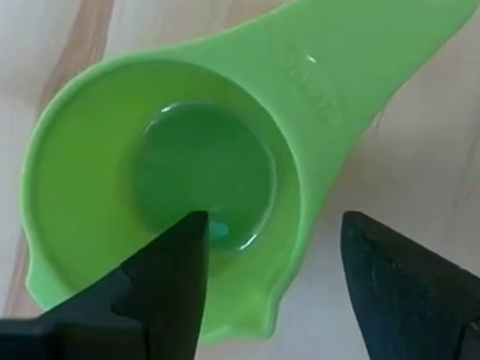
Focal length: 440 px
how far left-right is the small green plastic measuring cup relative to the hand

0.02 m left

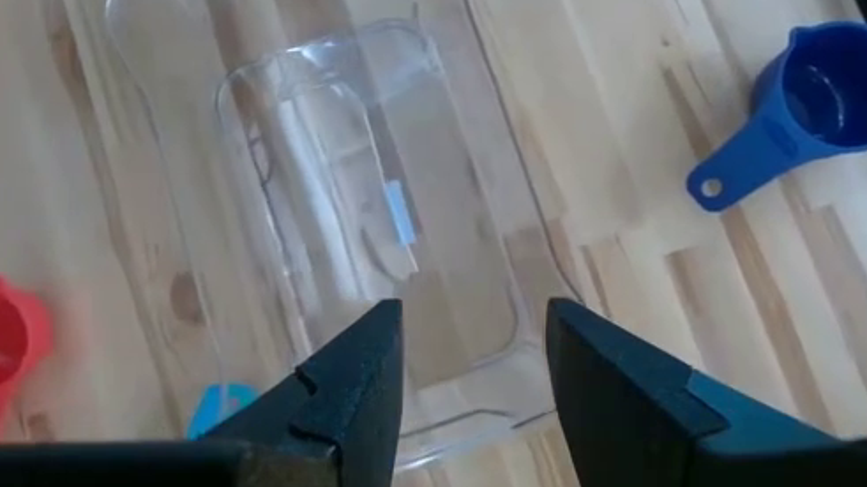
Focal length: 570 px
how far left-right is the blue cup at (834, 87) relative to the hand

0.24 m right

